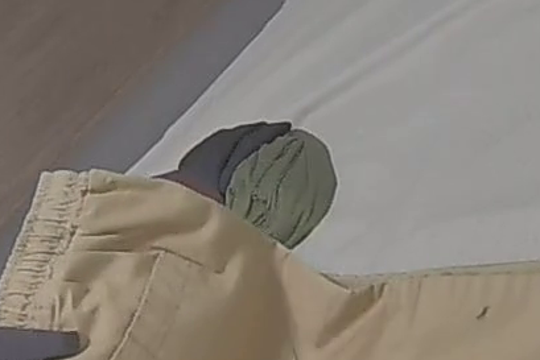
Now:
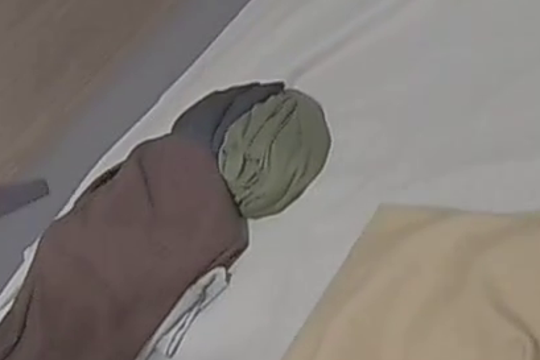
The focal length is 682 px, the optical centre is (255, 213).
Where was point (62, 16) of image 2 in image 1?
[71, 49]
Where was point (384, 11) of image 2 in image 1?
[389, 52]
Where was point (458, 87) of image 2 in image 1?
[461, 132]
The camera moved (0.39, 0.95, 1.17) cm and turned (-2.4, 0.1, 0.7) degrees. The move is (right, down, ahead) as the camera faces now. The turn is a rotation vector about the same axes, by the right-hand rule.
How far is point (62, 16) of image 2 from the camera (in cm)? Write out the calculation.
Same point in image 1: (71, 49)
Lens distortion: too large to triangulate
Depth by eye ~ 109.2 cm
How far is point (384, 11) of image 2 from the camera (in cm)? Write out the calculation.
Same point in image 1: (389, 52)
Lens distortion: too large to triangulate
Depth by eye ~ 70.0 cm
